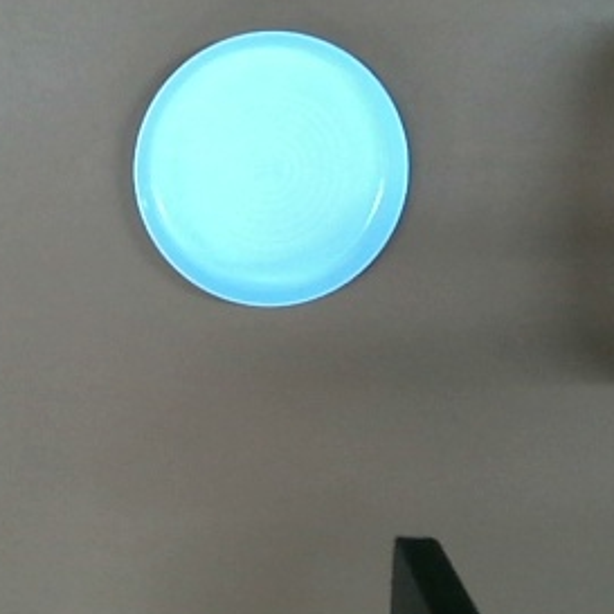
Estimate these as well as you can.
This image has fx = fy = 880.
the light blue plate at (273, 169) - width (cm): 19
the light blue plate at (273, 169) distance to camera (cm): 60
